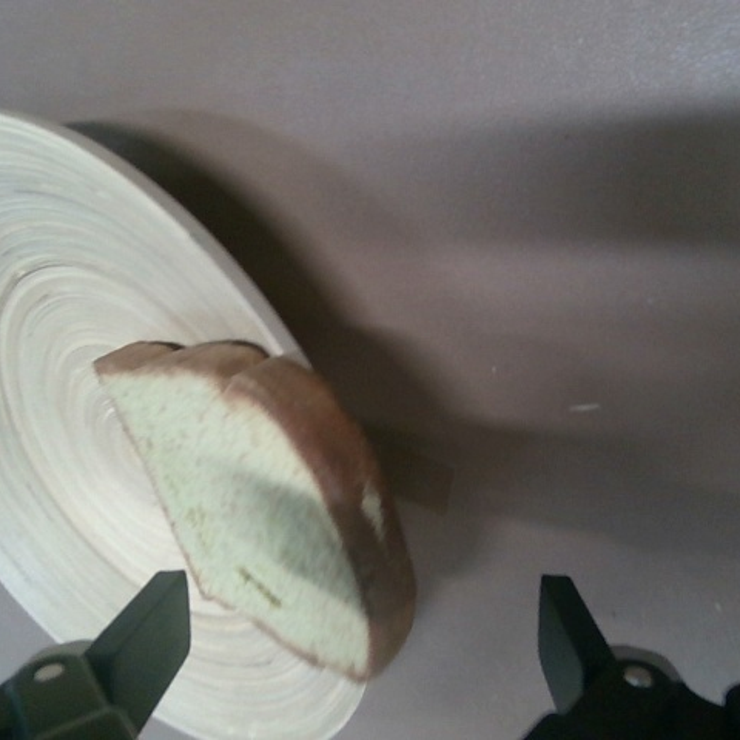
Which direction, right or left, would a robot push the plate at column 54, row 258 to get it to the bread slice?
Right.
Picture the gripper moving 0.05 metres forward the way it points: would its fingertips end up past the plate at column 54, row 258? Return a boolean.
False
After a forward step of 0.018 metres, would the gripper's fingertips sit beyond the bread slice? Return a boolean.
True
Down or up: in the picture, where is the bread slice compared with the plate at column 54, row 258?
Down.
